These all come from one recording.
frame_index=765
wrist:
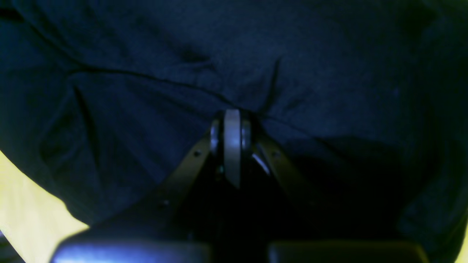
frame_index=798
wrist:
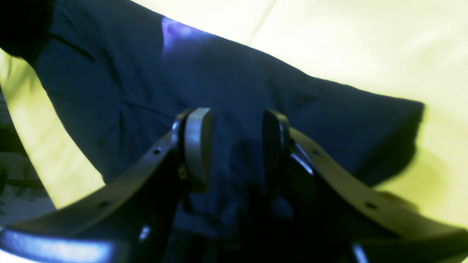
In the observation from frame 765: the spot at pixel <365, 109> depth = 109 mm
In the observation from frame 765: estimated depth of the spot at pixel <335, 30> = 111 mm
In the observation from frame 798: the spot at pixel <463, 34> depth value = 137 mm
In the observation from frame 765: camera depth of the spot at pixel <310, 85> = 115 mm
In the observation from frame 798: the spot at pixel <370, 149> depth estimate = 142 mm
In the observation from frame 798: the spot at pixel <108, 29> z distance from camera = 256 mm
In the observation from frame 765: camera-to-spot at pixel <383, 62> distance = 108 mm
